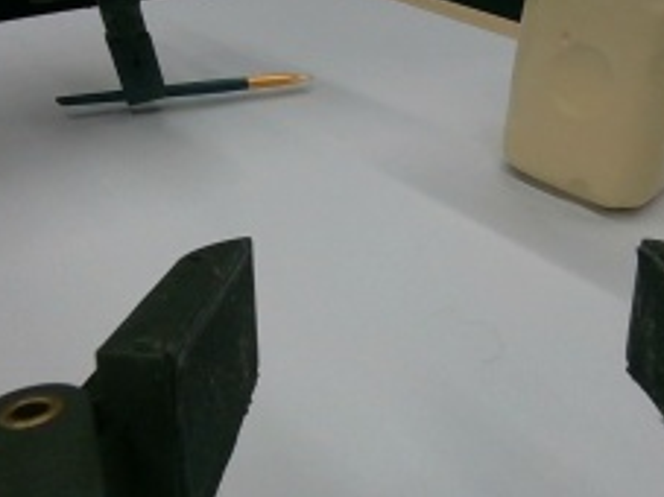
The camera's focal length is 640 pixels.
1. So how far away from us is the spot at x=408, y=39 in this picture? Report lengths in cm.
about 50.6 centimetres
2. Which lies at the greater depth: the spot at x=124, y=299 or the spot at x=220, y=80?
the spot at x=220, y=80
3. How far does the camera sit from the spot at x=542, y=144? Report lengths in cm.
about 30.2 centimetres
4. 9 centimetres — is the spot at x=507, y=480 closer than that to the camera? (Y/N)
N
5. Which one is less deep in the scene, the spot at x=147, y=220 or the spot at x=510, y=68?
the spot at x=147, y=220
